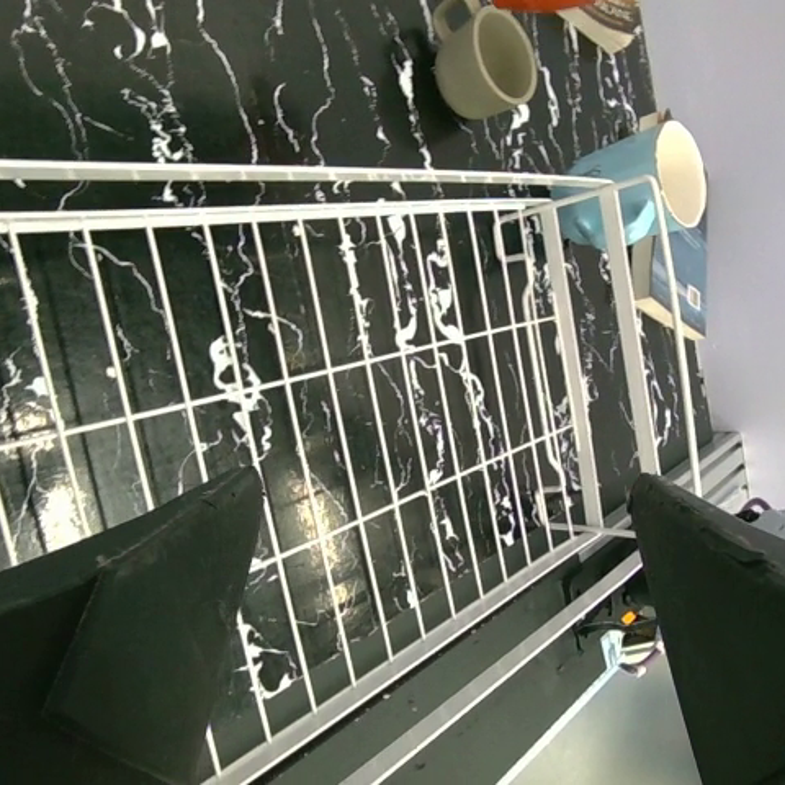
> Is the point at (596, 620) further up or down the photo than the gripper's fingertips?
Down.
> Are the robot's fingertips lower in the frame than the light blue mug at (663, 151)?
Yes.
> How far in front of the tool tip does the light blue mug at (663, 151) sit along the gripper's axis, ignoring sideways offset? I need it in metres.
Approximately 0.378 metres.
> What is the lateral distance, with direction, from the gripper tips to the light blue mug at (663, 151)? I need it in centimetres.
15.7 centimetres to the right.
